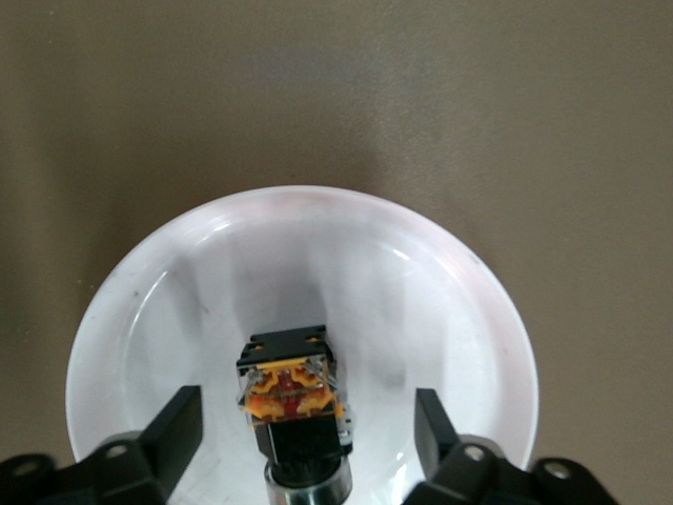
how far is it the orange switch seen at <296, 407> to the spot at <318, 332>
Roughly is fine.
~3 centimeters
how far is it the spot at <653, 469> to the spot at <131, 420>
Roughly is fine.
~24 centimeters
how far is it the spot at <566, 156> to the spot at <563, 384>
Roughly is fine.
~10 centimeters
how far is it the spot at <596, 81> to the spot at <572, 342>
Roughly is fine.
~11 centimeters
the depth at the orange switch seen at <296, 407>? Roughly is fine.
~15 centimeters
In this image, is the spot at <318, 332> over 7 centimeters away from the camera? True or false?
true
